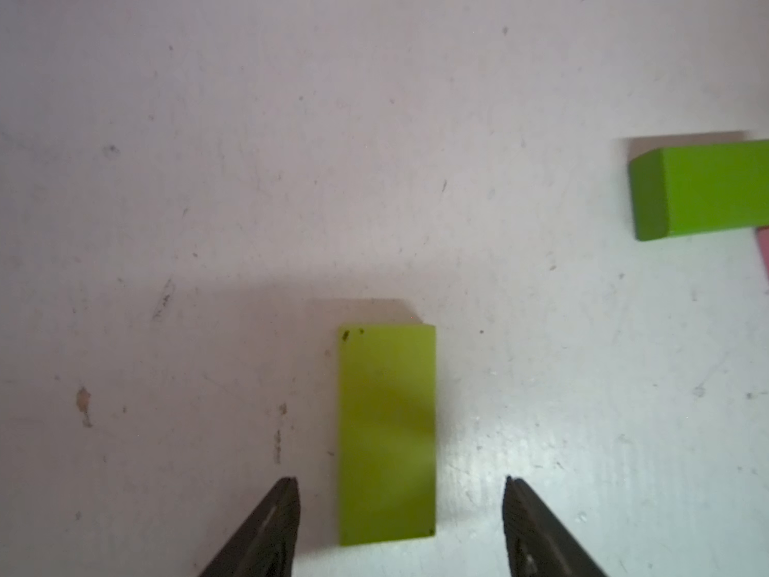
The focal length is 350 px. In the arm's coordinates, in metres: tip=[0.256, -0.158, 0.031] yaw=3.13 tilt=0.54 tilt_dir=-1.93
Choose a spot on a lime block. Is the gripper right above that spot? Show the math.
Lime block: at (386, 427)
Where the gripper would land: (393, 488)
Error right in the picture ≈ -0.002 m
Error up in the picture ≈ 0.017 m
Picture right, in the arm's axes = (cos(yaw), sin(yaw)) = (cos(3.13), sin(3.13)) = (-1.000, 0.012)
Picture up, in the arm's axes = (-sin(yaw), cos(yaw)) = (-0.012, -1.000)
Move = error right × picture right + error up × picture up = -0.002 × (-1.000, 0.012) + 0.017 × (-0.012, -1.000) = (0.002, -0.017) m
New position = tip + move = (0.256, -0.158) + (0.002, -0.017) = (0.258, -0.175) m
Distance to move = √(0.002² + (-0.017)²) = 0.017 m
Lined up (within 0.02 m)? 0.017 < 0.02, so yes
